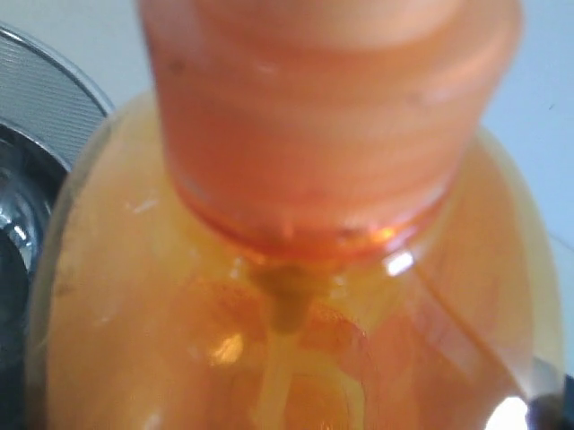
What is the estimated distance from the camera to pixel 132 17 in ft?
1.17

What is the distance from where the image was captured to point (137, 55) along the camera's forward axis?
1.095 feet

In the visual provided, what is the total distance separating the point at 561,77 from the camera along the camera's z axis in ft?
1.10

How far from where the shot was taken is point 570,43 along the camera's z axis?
31.9cm

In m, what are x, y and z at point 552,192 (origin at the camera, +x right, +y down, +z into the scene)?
(0.230, -0.002, 0.385)

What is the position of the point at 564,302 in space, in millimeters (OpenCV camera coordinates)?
(221, 85, 354)

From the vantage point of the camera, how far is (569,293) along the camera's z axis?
360 millimetres

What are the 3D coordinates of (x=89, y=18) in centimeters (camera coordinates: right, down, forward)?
(-14.8, -13.3, 33.6)

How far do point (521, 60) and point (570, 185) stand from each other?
11.7 cm

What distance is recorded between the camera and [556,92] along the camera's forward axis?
0.34 m

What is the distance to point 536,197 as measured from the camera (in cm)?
39.3

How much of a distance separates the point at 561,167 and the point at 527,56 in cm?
10.0

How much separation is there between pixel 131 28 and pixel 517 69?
303 millimetres

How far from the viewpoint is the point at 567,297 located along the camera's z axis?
0.36 m

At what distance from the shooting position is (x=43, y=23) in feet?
1.04
